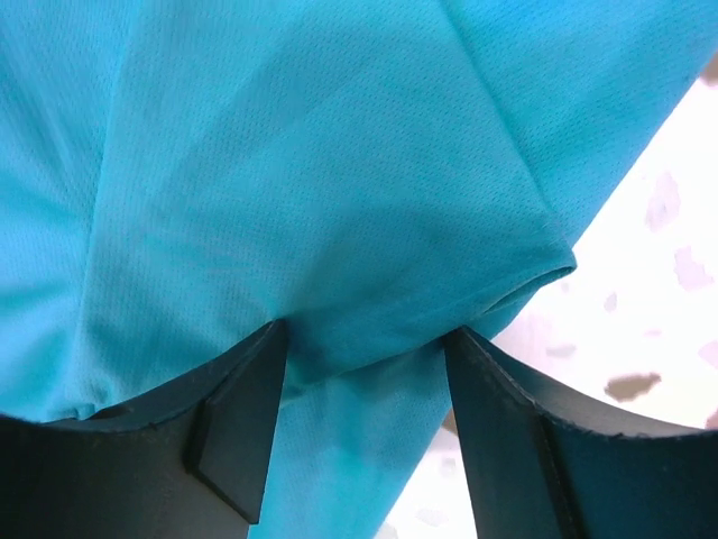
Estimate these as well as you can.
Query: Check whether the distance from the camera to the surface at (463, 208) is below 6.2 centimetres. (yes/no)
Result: No
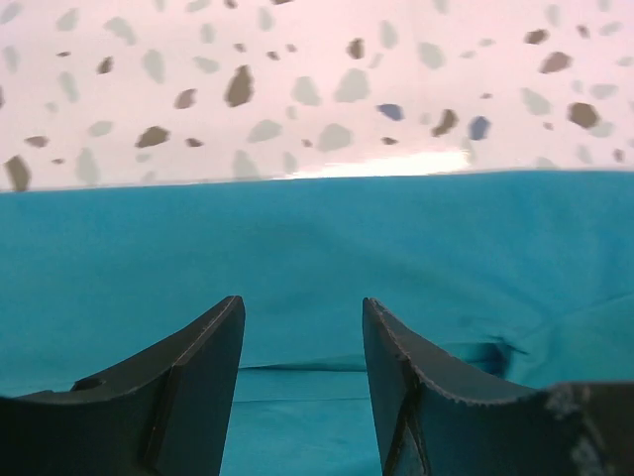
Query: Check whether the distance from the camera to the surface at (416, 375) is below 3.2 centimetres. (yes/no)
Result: No
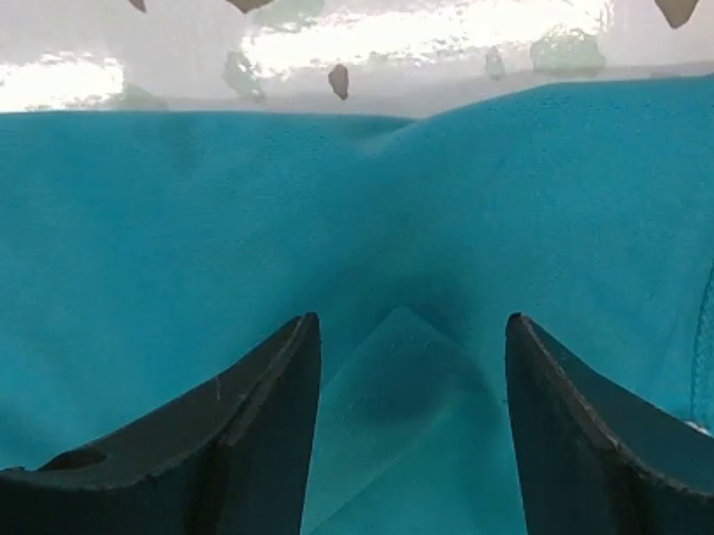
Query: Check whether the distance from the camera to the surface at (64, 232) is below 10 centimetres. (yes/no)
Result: No
